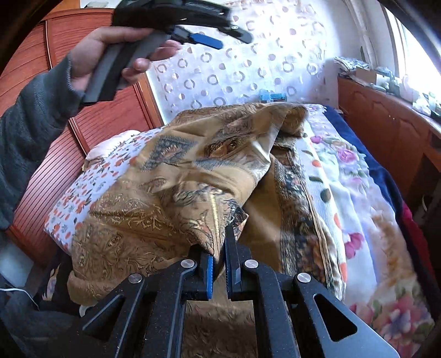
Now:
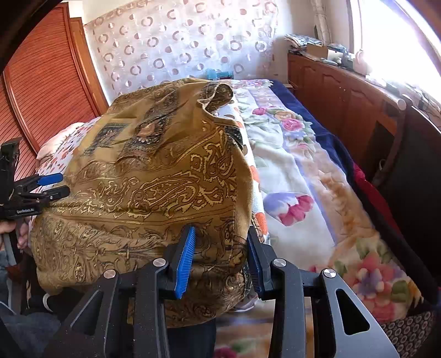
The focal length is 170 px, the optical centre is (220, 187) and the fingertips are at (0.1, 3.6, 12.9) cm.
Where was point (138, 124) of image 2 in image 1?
[207, 144]
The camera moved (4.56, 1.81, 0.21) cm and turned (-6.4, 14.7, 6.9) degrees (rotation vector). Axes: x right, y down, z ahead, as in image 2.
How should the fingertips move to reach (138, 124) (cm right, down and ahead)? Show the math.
In image 1: (207, 144)
Lens distortion: too large to triangulate
Estimated depth ≈ 27.9 cm
Right of the camera ≈ -15.4 cm
Down from the camera ≈ -11.9 cm
Offset = (right, down, depth) − fingertips = (-15.4, -11.9, 27.9) − (0.1, 3.6, 12.9) = (-15.5, -15.5, 15.0) cm
If I closed now, would that point be between the fingertips? no
